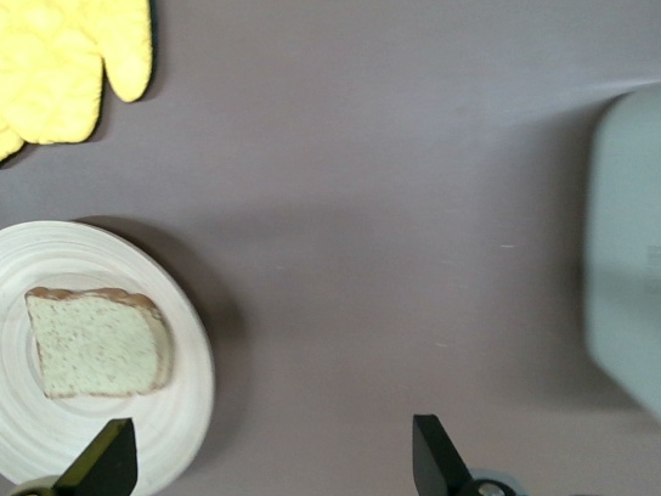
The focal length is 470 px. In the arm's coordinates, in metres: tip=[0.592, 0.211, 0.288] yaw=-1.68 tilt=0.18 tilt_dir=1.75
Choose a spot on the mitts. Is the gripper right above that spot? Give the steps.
Mitts: pixel (29, 51)
Spot straight below the gripper: (342, 267)
Gap right in the image ≈ -0.278 m
Gap up in the image ≈ 0.197 m
Image right, in the arm's axes = (cos(yaw), sin(yaw)) = (cos(-1.68), sin(-1.68)) = (-0.109, -0.994)
Image up, in the arm's axes = (-sin(yaw), cos(yaw)) = (0.994, -0.109)
Move = gap right * image right + gap up * image up = -0.278 * (-0.109, -0.994) + 0.197 * (0.994, -0.109) = (0.226, 0.255) m
Target = tip + move = (0.592, 0.211) + (0.226, 0.255) = (0.818, 0.466) m
Length of the move = sqrt(0.226^2 + 0.255^2) = 0.341 m
Lined up (within 0.02 m)? 0.341 >= 0.02, so no
